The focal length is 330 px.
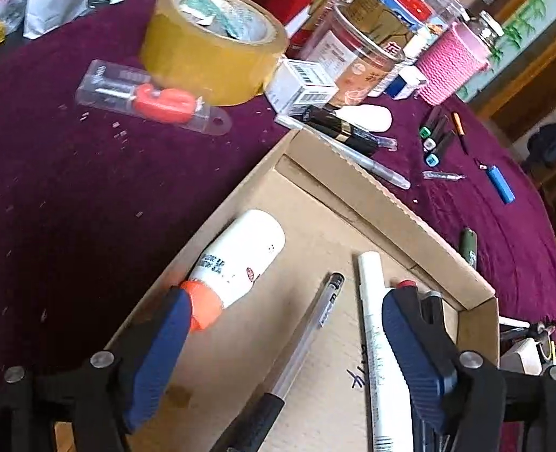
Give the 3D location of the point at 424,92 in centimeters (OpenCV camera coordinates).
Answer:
(23.3, -20.8, 45.7)

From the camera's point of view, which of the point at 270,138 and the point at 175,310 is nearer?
the point at 175,310

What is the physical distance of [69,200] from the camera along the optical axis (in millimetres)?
142

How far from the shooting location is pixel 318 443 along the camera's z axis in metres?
0.14

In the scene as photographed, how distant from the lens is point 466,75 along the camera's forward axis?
0.42m

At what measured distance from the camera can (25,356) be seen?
0.10 meters

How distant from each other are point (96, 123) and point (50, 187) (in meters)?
0.05

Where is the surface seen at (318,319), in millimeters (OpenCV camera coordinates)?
(21, 48, 166)

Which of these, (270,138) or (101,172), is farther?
(270,138)

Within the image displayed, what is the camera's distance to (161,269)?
15.3 centimetres

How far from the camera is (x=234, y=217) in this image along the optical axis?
17.7cm

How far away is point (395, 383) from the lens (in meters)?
0.16

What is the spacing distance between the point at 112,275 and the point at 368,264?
14.7 cm

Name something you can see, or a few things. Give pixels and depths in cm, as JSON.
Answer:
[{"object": "black grip", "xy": [257, 424], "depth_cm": 11.9}, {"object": "blue battery", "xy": [502, 183], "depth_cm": 47.0}, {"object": "orange cap", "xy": [204, 305], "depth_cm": 12.8}, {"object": "packaged red cutter", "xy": [155, 100], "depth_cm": 18.6}, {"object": "white marker", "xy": [378, 369], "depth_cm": 16.4}, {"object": "pink knitted cup sleeve", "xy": [451, 65], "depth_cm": 40.8}]

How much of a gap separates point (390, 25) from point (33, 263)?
293mm

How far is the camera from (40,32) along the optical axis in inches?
19.50

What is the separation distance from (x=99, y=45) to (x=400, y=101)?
0.38 m

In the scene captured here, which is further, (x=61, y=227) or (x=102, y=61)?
(x=102, y=61)
